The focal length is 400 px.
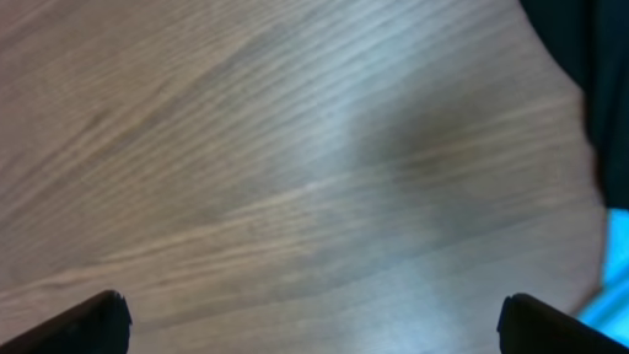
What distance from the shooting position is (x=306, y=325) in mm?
345

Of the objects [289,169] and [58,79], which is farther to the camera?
[58,79]

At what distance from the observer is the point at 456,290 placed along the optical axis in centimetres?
31.0

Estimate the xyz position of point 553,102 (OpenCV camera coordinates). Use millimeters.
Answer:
(160, -50, 265)

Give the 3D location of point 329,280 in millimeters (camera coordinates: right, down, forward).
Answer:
(13, 85, 331)

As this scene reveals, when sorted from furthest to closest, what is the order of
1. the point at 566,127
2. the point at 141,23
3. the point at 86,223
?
the point at 86,223, the point at 141,23, the point at 566,127

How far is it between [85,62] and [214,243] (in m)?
0.19

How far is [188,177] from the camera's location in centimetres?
33.5

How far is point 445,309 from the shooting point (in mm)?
316

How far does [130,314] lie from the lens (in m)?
0.38

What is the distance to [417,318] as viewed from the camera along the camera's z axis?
323 millimetres

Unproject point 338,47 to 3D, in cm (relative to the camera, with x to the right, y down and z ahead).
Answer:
(1.7, -9.3, 28.5)

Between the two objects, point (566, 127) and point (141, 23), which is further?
point (141, 23)

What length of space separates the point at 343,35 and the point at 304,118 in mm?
67

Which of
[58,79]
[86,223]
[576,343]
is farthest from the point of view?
[86,223]

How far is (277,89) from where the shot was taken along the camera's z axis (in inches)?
11.87

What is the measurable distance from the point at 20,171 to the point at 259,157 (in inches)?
9.40

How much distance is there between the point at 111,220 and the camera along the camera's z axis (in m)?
0.36

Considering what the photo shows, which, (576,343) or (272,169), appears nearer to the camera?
(576,343)

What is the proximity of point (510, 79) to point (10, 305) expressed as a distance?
512 millimetres

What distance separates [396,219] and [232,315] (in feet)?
0.56

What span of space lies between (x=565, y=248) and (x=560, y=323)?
25.2 centimetres

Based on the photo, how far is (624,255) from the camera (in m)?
0.28
